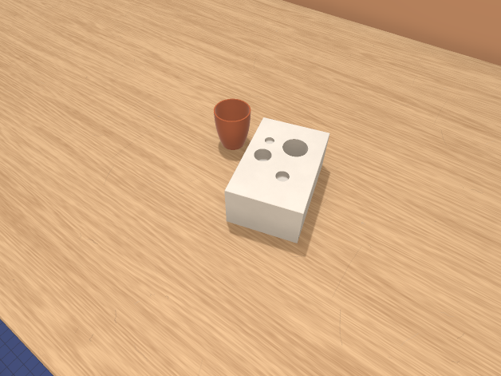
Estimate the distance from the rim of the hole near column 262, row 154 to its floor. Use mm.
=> 16mm
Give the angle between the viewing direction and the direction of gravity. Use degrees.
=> 40°
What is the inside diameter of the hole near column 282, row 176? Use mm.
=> 18mm
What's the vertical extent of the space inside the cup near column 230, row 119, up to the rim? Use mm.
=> 63mm
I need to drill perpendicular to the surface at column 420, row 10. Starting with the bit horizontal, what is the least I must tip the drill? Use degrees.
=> 0°
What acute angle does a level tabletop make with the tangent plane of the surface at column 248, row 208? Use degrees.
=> 90°
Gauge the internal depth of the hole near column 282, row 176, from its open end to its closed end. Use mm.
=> 8mm
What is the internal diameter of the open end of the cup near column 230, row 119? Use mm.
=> 51mm
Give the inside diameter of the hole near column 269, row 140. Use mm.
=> 13mm
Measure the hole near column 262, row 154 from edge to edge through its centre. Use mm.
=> 24mm
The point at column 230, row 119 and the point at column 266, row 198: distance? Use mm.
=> 200mm
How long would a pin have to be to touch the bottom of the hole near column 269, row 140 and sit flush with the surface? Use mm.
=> 5mm
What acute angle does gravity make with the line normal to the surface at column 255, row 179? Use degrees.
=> 0°
